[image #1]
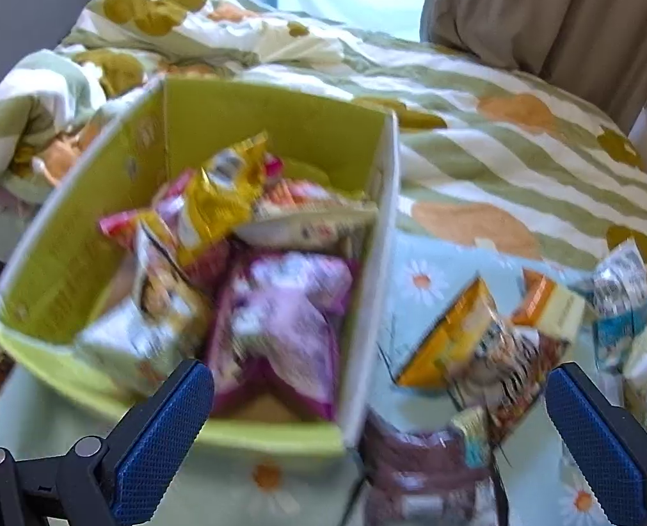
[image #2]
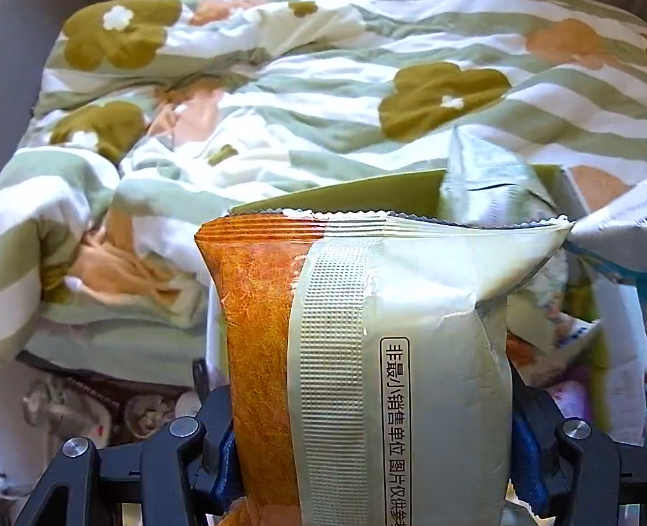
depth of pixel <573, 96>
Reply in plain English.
The distance from the camera to pixel <573, 96> is 60.8 centimetres.
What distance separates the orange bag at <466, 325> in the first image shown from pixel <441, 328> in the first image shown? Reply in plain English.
The distance of the orange bag at <466, 325> in the first image shown from pixel <441, 328> in the first image shown is about 2.9 centimetres.
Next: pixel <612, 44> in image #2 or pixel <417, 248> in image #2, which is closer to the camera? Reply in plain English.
Comparing how far pixel <612, 44> in image #2 and pixel <417, 248> in image #2 are from the camera, the nearer is pixel <417, 248> in image #2.
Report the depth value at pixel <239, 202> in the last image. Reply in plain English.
The camera's distance to pixel <239, 202> in the last image comes out to 52.1 centimetres.
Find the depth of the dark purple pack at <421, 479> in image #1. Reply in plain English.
Judging by eye, the dark purple pack at <421, 479> in image #1 is 21.5 centimetres from the camera.
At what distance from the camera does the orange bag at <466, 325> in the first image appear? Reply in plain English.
In camera coordinates, the orange bag at <466, 325> in the first image has a depth of 29.3 centimetres.
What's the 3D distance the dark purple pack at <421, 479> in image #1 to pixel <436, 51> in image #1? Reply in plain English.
A straight line from the dark purple pack at <421, 479> in image #1 to pixel <436, 51> in image #1 would be 116.1 centimetres long.
